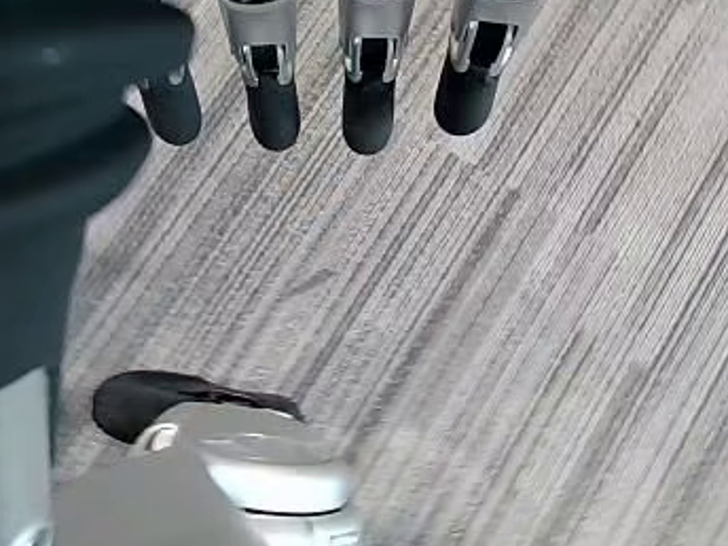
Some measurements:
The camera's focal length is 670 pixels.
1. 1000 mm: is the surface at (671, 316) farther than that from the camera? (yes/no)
No
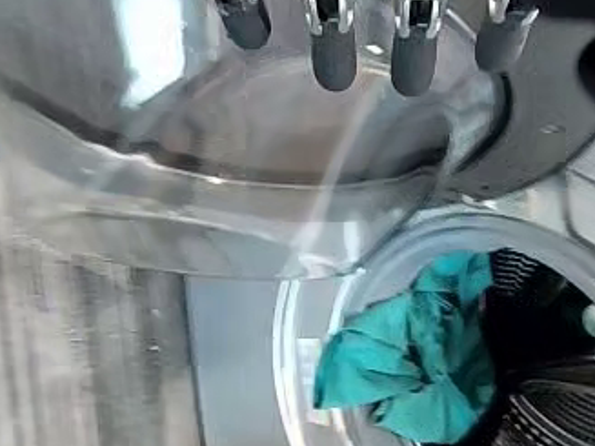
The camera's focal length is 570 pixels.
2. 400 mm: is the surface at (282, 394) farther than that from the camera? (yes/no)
Yes
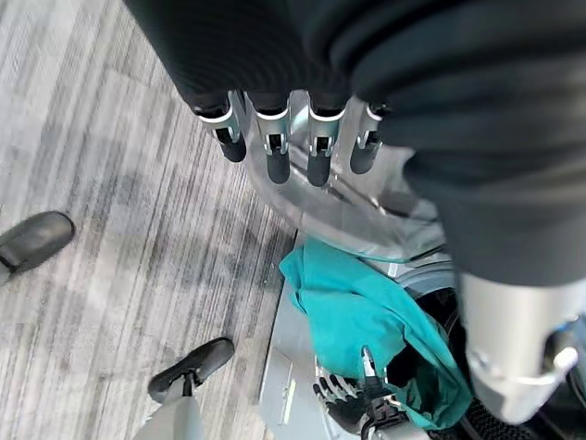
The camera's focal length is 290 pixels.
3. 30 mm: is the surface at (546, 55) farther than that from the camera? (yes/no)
Yes
